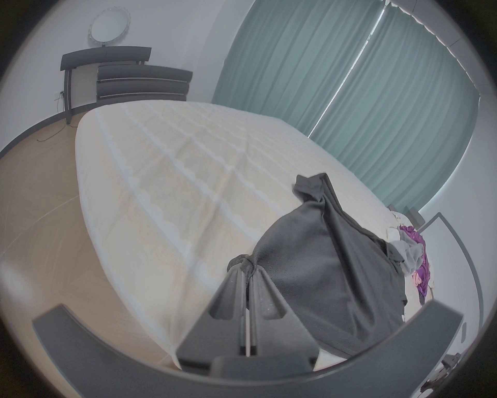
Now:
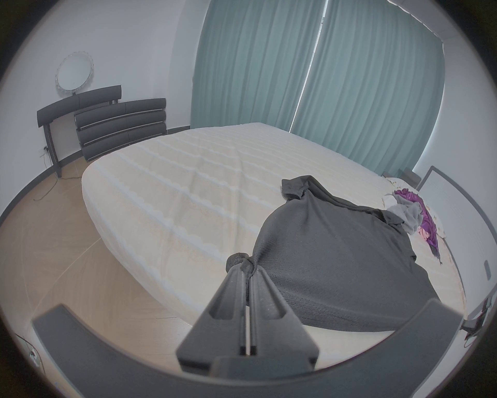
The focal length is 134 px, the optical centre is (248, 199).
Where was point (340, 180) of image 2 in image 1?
[349, 197]
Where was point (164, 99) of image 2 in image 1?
[190, 73]
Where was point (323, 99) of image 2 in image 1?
[350, 114]
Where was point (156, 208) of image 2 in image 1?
[129, 164]
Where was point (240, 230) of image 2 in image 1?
[218, 217]
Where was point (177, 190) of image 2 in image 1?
[161, 152]
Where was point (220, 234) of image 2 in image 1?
[190, 214]
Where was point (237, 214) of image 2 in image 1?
[221, 197]
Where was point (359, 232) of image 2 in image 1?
[361, 260]
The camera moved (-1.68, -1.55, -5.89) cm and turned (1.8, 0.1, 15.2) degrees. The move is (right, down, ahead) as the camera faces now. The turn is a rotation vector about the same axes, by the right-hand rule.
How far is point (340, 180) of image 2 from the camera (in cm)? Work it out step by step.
Match in image 1: (349, 197)
Lens distortion: too large to triangulate
Depth by eye ≈ 52.2 cm
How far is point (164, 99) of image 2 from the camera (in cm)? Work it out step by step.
Match in image 1: (190, 73)
Lens distortion: too large to triangulate
Depth by eye ≈ 138.9 cm
